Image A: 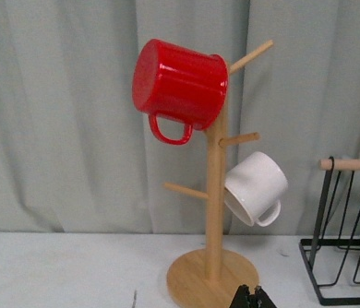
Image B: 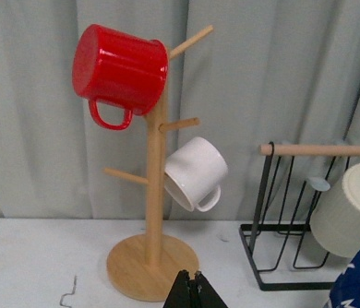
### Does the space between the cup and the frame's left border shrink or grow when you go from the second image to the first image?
grow

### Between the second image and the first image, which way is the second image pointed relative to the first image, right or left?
right

